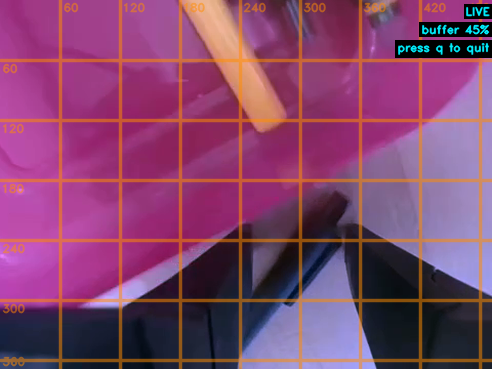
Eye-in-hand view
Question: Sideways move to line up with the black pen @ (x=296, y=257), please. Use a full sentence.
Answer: Measured left/right from the fingertips, the black pen @ (x=296, y=257) sits 2 millimetres left.

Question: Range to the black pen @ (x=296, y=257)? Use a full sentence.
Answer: The depth of the black pen @ (x=296, y=257) is 104 millimetres.

